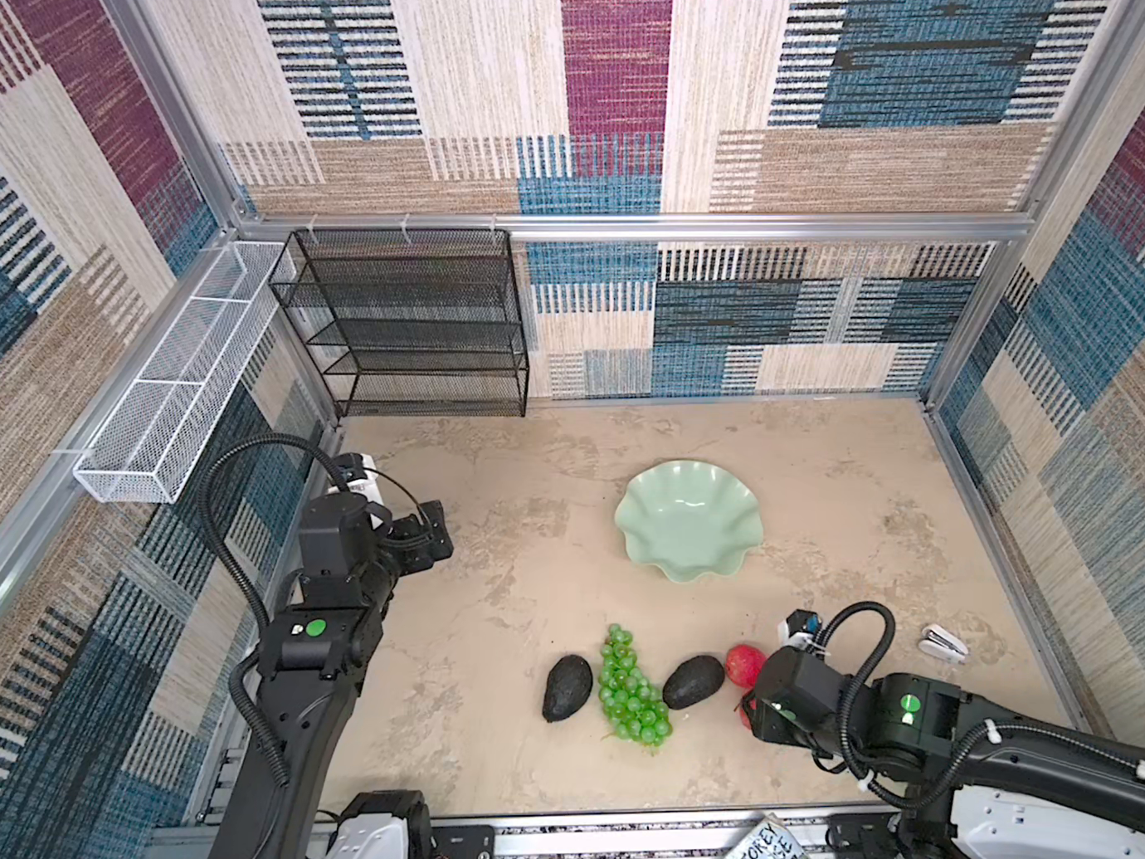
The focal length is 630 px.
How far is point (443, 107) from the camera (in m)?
0.839
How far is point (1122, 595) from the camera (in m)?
0.825
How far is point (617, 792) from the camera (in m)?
0.803
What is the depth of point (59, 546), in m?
0.654
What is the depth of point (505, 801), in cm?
79.3
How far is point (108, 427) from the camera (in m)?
0.675
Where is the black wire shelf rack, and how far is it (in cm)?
(397, 322), 112.5 cm
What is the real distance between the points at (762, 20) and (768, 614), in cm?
78.9
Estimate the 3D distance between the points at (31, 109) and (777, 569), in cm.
105.8
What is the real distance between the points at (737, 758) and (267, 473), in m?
0.857
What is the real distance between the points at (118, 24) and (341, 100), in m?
0.242
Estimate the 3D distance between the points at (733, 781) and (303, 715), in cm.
55.5
